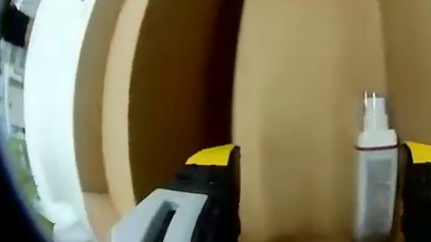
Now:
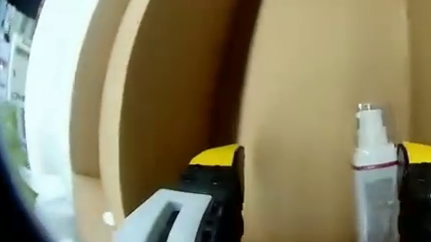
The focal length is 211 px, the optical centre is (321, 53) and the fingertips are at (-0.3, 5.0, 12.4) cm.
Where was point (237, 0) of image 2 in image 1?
[220, 9]
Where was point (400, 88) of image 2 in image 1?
[379, 81]
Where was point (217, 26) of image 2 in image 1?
[204, 35]
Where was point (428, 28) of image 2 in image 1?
[400, 22]
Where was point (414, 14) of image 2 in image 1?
[386, 8]
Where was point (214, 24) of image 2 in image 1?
[202, 33]
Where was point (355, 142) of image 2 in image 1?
[361, 127]
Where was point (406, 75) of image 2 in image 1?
[382, 68]
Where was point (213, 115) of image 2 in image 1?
[209, 119]
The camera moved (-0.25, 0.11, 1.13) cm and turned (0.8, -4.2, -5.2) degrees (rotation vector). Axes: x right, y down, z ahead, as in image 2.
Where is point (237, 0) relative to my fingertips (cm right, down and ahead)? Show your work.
Match in image 1: (220, 9)
Lens distortion: too large to triangulate
Depth by eye ≈ 16.1 cm
Right of the camera ≈ -7.0 cm
Down from the camera ≈ -4.4 cm
From the fingertips = (right, down, depth) - fingertips = (-7.0, -4.4, 16.1) - (-0.3, 5.0, 12.4) = (-6.7, -9.4, 3.7) cm
Between the fingers? no
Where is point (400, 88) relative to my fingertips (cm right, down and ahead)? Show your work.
Match in image 1: (379, 81)
Lens distortion: small
With the camera's turn undone = (379, 81) rotated by (-0.8, 4.2, 5.2) degrees = (393, 91)
Parallax in x = 393 - 400 = -7 px, too small to triangulate
Depth by eye ≈ 15.1 cm
Right of the camera ≈ 6.0 cm
Down from the camera ≈ 2.6 cm
From the fingertips = (right, down, depth) - fingertips = (6.0, 2.6, 15.1) - (-0.3, 5.0, 12.4) = (6.3, -2.4, 2.7) cm
Between the fingers? no
